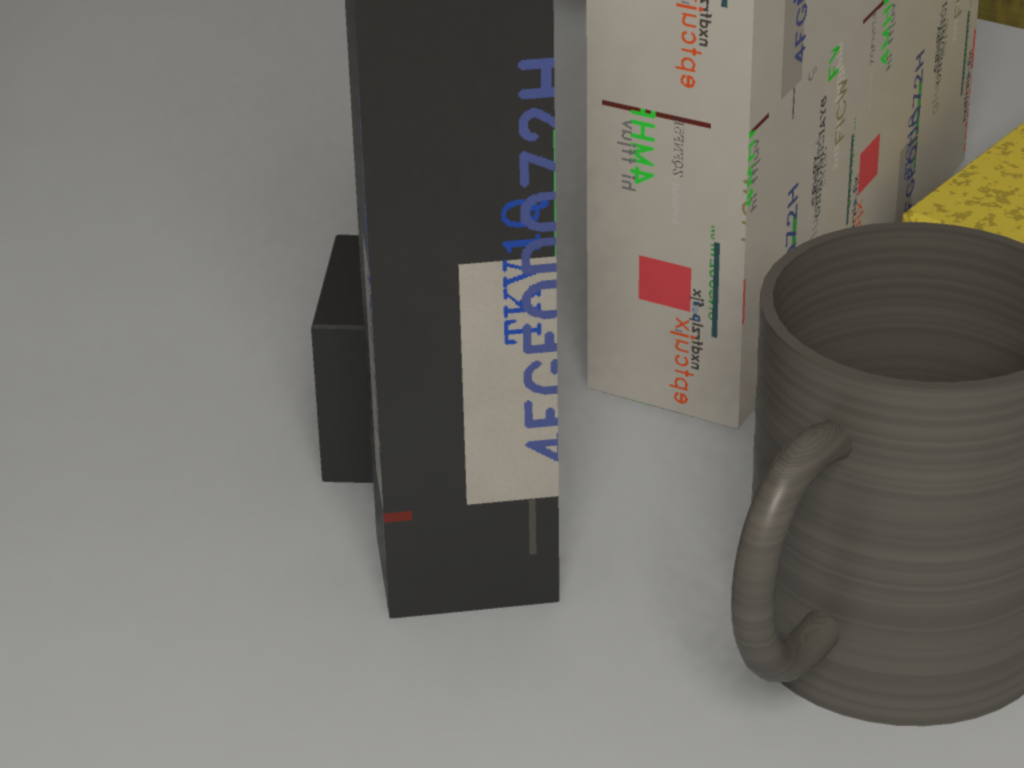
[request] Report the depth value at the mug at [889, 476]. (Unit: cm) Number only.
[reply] 56.6
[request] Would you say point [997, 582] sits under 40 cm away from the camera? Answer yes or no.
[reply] No.
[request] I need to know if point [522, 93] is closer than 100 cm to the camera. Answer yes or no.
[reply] Yes.
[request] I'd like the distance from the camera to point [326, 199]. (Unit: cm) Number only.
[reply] 84.1
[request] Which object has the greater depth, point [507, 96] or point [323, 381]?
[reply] point [323, 381]
